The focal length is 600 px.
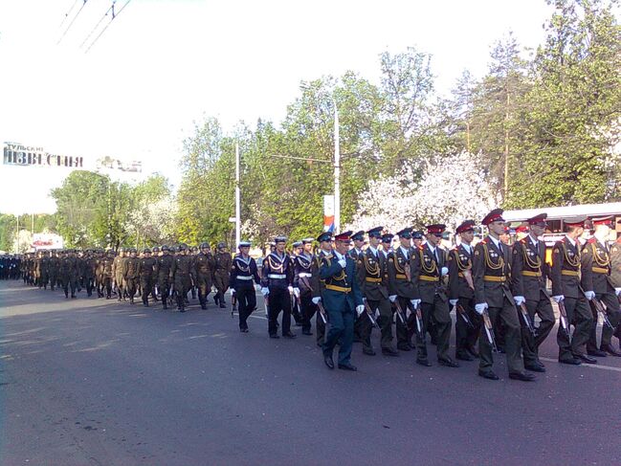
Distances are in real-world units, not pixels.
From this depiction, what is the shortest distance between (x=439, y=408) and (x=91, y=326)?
9812 mm

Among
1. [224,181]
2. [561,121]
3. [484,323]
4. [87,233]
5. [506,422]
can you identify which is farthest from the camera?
[87,233]

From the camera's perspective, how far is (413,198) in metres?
29.0

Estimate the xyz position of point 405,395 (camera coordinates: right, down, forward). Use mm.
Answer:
(1077, 1850, 6860)

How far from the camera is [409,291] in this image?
941 cm

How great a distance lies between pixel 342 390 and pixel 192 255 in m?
11.8

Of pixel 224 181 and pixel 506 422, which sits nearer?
pixel 506 422

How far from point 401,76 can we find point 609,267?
24060 millimetres

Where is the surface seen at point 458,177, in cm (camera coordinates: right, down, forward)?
(720, -269, 2927)

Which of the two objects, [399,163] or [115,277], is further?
[399,163]

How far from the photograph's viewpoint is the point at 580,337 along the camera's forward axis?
27.7ft

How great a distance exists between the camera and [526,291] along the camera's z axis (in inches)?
317

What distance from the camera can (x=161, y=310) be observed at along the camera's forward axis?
57.5 feet

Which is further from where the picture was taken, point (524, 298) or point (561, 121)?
point (561, 121)

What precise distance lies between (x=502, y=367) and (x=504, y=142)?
87.0 ft

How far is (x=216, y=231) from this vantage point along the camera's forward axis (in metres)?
41.8

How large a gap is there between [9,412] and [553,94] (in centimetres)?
2492

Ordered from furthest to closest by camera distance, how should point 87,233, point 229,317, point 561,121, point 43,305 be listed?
point 87,233 → point 561,121 → point 43,305 → point 229,317

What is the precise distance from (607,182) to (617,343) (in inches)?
704

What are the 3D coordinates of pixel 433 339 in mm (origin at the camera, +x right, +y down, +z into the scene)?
(2142, 1843, 10471)

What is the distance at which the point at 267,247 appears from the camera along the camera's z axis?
126 ft

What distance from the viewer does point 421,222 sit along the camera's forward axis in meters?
29.2

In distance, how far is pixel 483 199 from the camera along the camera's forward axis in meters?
31.5
